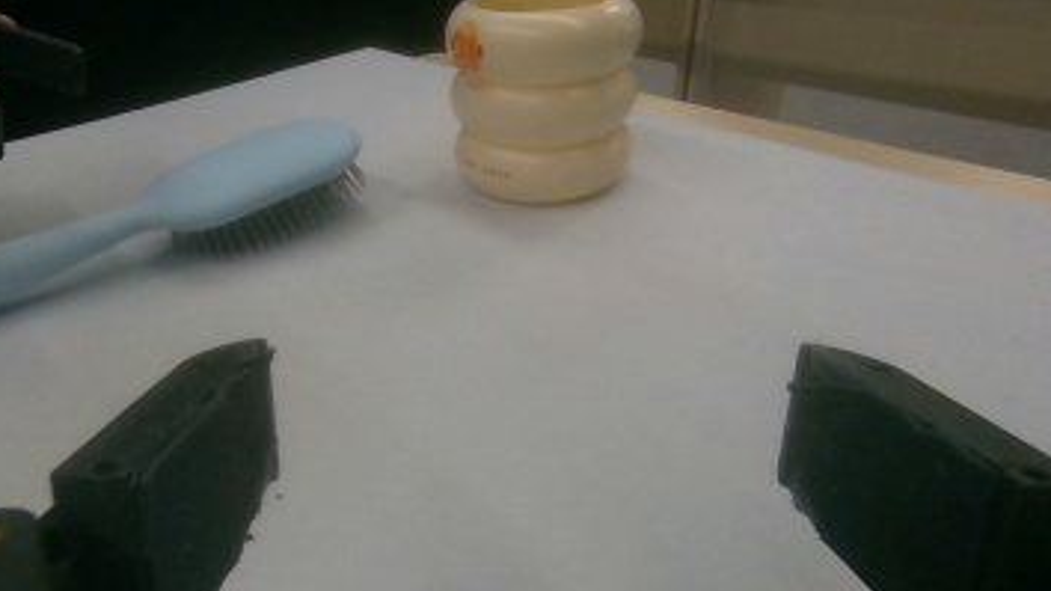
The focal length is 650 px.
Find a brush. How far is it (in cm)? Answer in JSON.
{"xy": [253, 191], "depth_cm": 31.9}
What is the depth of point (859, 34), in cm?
147.2
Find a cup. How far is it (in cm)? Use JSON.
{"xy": [544, 37], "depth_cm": 30.6}
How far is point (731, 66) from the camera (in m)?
1.712
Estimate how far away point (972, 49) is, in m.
1.346
